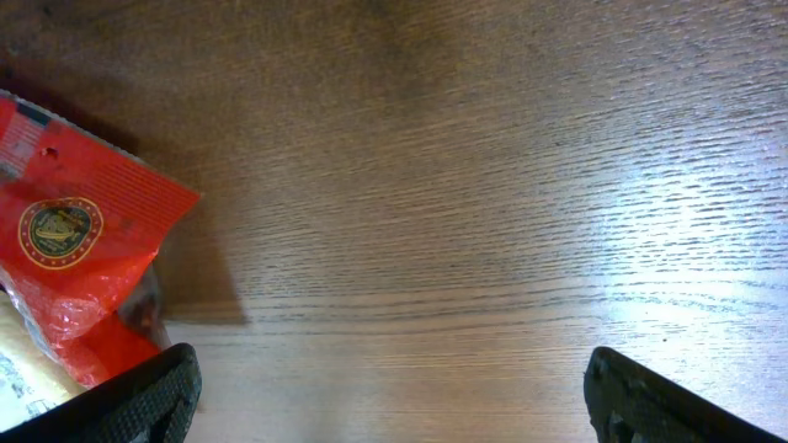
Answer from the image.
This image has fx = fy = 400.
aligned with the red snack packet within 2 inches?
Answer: No.
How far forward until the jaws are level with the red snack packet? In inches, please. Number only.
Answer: 2.5
